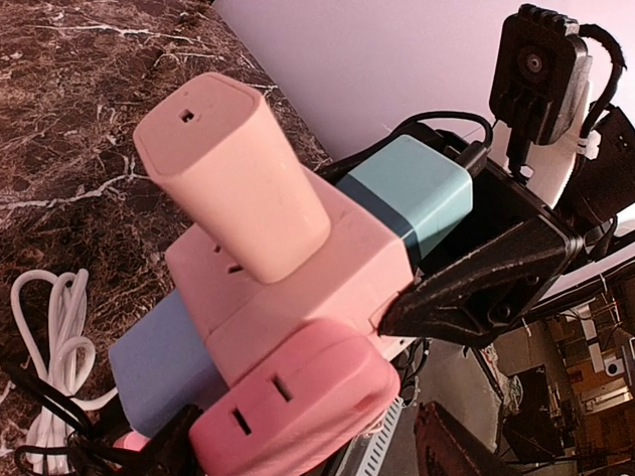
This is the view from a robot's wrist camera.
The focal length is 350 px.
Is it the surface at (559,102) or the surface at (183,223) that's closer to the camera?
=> the surface at (559,102)
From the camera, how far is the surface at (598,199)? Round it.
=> 16 cm, roughly.
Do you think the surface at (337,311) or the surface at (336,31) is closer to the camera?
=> The surface at (337,311) is in front.
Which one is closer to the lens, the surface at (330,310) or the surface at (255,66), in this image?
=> It looks like the surface at (330,310) is nearer.
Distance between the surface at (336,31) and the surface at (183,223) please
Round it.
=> My estimate is 51 cm.
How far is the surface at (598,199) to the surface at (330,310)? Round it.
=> That's roughly 18 cm.
